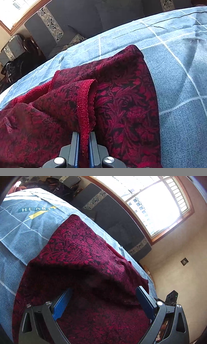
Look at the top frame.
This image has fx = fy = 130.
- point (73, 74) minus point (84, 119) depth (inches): 4.2
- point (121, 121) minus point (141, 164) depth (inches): 1.1
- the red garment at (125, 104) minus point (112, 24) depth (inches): -31.5
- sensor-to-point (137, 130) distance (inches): 4.2
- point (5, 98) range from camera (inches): 16.7
